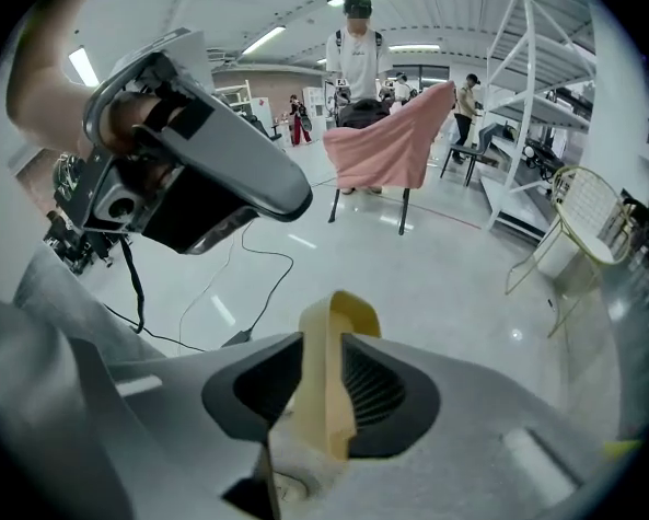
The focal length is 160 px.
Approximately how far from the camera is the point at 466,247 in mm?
883

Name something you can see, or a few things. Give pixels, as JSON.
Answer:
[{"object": "white wire chair", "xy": [582, 212]}, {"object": "standing person", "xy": [358, 42]}]

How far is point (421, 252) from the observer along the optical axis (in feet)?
2.952

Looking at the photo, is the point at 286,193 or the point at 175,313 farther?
the point at 175,313

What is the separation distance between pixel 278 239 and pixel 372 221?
2.236 feet

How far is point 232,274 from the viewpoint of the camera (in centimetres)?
91.6

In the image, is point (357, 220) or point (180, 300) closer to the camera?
point (180, 300)

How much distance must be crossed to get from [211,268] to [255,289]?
0.407 m

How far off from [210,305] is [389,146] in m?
1.260

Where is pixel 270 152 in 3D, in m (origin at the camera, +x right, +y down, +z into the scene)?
(-0.024, -0.049, 0.065)

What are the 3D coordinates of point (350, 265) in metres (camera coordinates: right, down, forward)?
(0.142, 0.030, 0.887)

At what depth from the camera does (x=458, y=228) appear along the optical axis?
1022mm

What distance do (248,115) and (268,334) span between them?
467.7 centimetres

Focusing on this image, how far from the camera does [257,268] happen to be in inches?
36.64

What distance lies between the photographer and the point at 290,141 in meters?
4.109

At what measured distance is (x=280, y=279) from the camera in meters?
0.860

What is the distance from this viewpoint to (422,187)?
4.957ft

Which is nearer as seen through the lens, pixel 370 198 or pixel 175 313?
pixel 175 313
